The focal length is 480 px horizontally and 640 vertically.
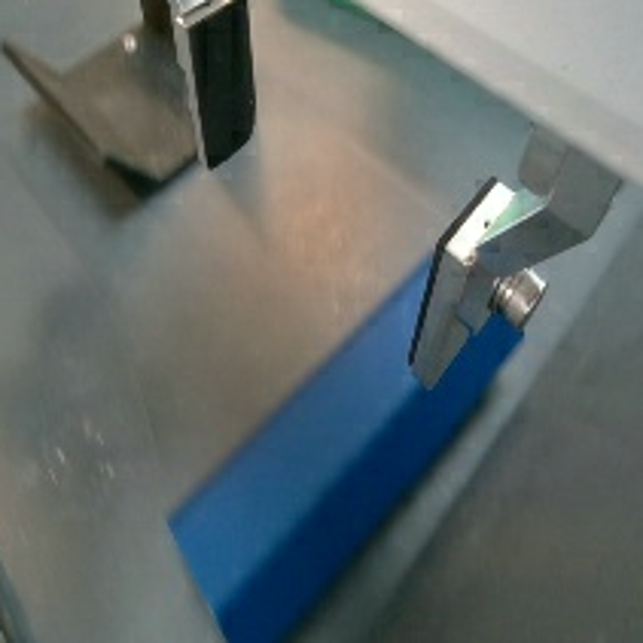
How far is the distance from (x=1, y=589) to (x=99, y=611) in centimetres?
4.1

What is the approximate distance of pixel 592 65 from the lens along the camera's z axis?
6.4cm

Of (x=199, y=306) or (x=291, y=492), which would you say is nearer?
(x=291, y=492)

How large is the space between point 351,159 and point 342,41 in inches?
3.90

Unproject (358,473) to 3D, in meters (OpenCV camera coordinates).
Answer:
(0.012, 0.038, 0.160)

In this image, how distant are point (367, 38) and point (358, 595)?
0.292 meters

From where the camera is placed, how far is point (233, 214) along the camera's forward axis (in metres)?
0.270

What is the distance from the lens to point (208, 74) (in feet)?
0.461

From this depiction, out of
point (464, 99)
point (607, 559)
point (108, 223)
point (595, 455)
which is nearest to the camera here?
point (607, 559)

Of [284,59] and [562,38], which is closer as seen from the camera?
[562,38]

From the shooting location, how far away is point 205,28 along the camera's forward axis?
0.135 meters

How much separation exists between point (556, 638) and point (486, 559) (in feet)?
0.107

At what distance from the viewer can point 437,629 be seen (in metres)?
0.151

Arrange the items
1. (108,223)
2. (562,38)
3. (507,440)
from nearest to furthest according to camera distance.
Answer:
(562,38) < (507,440) < (108,223)

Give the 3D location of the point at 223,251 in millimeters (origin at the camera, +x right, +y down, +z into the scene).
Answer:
(-54, -29, 258)

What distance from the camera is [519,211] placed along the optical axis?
10.1cm

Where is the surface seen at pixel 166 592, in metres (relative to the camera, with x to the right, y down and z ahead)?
(-0.060, 0.079, 0.180)

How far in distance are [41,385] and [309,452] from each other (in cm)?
14.4

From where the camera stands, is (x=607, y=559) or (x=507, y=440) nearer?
(x=607, y=559)

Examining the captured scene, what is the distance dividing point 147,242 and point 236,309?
0.208ft

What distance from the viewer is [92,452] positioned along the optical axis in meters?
0.205

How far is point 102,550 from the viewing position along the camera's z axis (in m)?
0.186

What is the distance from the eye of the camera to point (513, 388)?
0.731 feet
